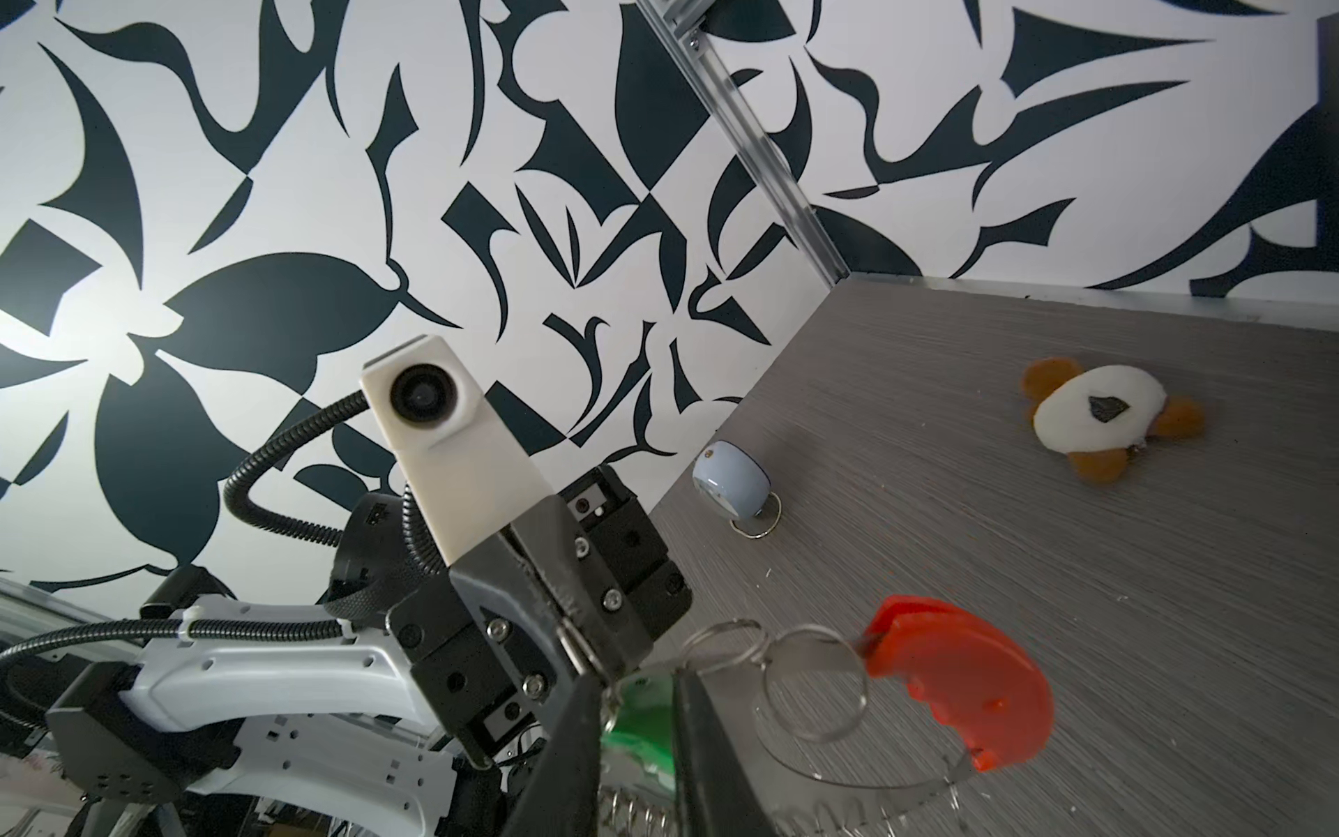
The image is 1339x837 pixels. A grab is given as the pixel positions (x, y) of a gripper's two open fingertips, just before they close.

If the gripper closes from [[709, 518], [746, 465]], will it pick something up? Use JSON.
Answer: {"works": false, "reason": "finger_hits_object"}

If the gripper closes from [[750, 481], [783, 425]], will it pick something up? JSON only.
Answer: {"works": false, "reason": "finger_hits_object"}

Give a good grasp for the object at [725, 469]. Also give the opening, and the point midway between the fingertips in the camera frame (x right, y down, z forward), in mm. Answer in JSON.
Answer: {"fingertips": [[708, 500], [746, 445]], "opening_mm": 74, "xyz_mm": [100, 53, 539]}

